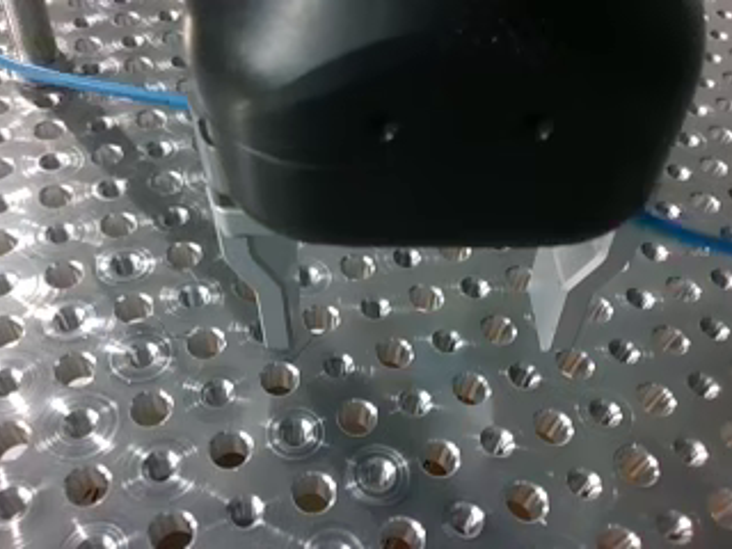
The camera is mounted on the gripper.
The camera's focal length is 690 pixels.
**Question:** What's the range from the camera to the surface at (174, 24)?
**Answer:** about 25 cm

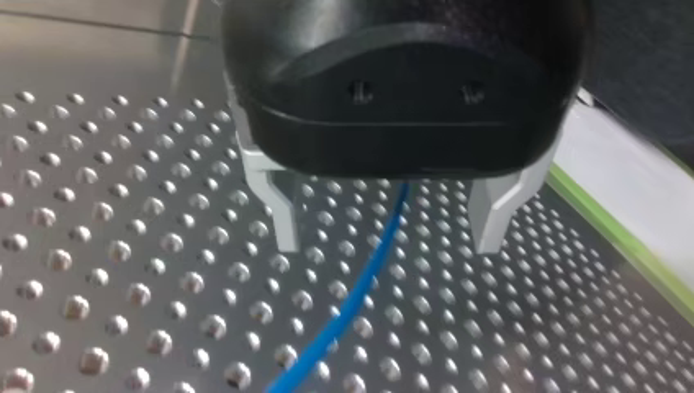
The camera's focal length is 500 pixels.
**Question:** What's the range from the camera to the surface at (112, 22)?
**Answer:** about 29 cm

